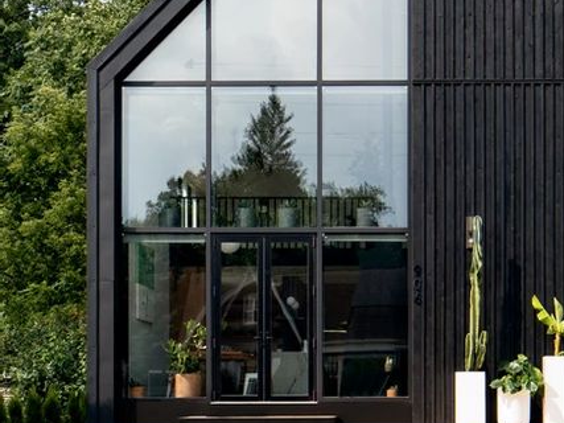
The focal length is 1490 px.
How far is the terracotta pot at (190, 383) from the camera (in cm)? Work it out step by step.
Edges: (173, 385), (202, 385)
Actual size ≈ 33.1 cm
Size in pixels = 202 − 173 = 29 px
Distance from the camera = focal length × actual size ÷ size in pixels = 1490 × 33.1 ÷ 29 = 1700.7 cm
